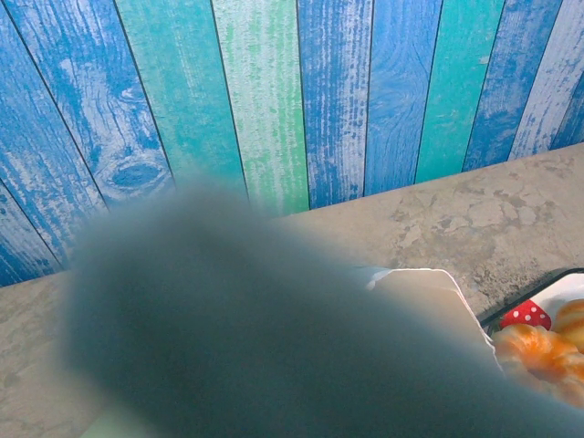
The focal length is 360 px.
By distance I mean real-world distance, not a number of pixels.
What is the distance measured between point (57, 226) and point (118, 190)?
98 mm

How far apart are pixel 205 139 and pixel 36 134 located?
0.191 metres

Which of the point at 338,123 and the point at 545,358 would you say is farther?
the point at 338,123

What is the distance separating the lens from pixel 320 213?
553 mm

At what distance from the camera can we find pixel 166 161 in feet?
1.540

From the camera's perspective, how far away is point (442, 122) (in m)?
0.556

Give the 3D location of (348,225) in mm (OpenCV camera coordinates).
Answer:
(80, 9, 527)

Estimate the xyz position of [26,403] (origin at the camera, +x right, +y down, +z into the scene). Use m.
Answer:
(-0.274, 0.189, 0.362)

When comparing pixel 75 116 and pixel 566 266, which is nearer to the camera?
pixel 75 116

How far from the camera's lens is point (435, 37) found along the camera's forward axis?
47.1cm

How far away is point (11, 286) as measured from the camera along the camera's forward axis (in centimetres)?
48.4

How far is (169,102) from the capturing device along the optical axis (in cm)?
42.7

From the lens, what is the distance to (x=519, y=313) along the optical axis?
15.23 inches

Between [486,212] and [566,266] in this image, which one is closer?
[566,266]

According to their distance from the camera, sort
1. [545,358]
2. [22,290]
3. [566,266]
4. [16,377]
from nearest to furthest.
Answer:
[545,358], [16,377], [566,266], [22,290]

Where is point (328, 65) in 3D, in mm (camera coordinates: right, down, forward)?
(45, -197, 455)

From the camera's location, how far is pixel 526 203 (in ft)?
1.755

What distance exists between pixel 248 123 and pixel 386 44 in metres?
0.206

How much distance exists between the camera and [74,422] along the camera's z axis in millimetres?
345

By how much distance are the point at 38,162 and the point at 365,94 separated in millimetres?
424

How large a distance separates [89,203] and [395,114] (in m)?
0.445

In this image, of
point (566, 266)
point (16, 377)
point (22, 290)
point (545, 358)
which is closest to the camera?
point (545, 358)

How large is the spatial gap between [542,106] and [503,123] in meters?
0.075
